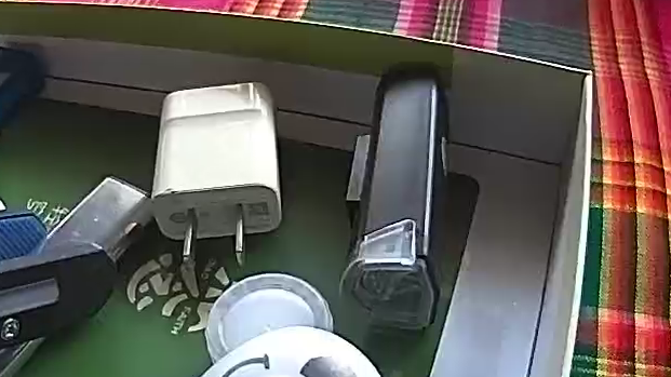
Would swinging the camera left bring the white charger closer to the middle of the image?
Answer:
Yes
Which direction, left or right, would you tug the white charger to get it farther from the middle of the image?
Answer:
Left
